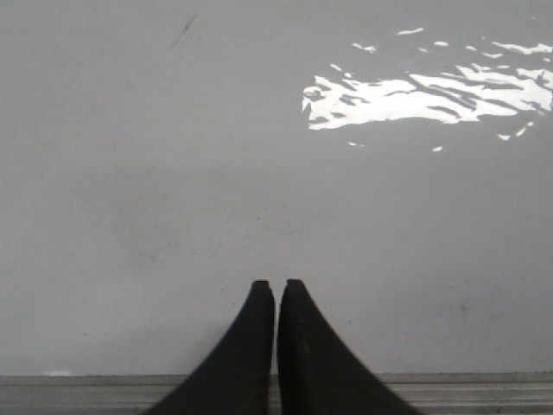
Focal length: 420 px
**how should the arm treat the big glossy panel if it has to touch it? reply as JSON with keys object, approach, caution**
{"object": "glossy panel", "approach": "move in slowly and make light contact", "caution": "avoid scraping the surface with the fingertips"}

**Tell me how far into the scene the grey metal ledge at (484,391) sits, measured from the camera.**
About 15.4 centimeters.

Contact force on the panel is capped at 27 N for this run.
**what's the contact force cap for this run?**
27 N

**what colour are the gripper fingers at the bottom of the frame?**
Black or very dark

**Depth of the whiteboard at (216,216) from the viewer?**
About 17.4 centimeters.

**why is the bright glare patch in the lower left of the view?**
It isn't, it's at the upper right

